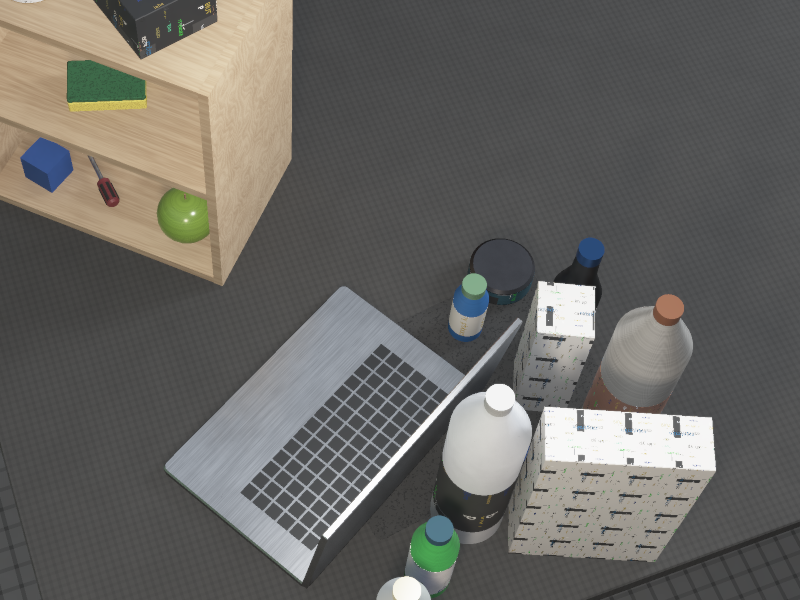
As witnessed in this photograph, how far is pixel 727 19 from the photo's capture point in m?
2.127

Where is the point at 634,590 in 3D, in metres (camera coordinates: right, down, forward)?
(0.413, 0.511, 2.523)

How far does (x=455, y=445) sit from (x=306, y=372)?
333 mm

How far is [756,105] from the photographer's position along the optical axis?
2.051 m

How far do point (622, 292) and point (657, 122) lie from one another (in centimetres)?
28.8

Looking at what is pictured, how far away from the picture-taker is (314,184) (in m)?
1.932

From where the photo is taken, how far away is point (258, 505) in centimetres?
168.8

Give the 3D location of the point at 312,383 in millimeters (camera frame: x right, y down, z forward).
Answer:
(-108, 103, 1772)

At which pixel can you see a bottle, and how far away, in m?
[469,308], 1.759 m

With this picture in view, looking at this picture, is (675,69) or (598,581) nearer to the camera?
(598,581)

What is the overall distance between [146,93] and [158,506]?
49.4 cm

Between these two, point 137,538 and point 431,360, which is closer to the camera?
point 137,538

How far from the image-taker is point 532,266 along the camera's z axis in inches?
72.86

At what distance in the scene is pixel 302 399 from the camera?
1.760 meters

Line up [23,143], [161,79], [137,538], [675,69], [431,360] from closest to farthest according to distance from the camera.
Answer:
[161,79] < [137,538] < [431,360] < [23,143] < [675,69]

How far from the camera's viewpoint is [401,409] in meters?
1.762

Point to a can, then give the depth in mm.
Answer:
(503,269), 1845 mm

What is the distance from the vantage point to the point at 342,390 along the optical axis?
5.804ft

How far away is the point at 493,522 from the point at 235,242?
1.605ft
